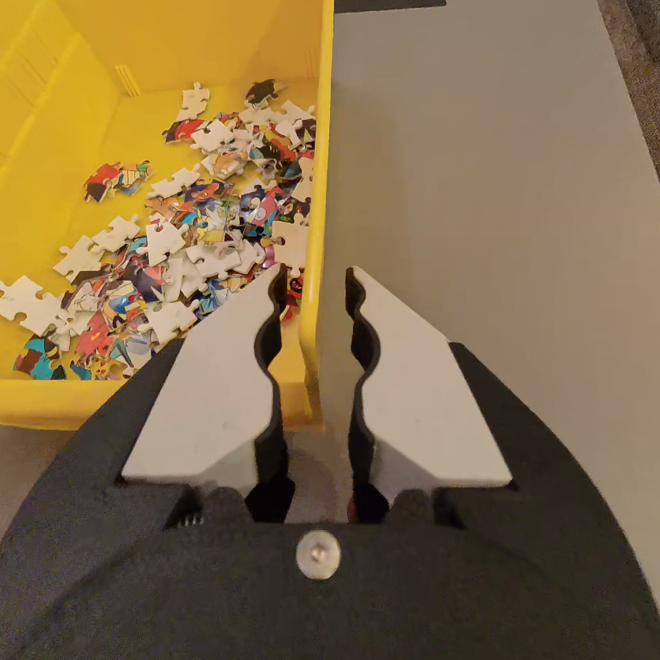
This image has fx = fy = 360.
distance from the surface at x=54, y=311 to the grey table at pixel x=493, y=200 is roughly 10.9 inches
The vector from the surface at x=487, y=228 to the surface at x=268, y=85 has a length of 8.3 inches.
The actual distance between the surface at x=625, y=414 and the surface at x=465, y=394 is close to 5.7 inches.
Between the grey table at pixel x=493, y=200 and the surface at x=394, y=323, the one lying at greater depth is the grey table at pixel x=493, y=200.
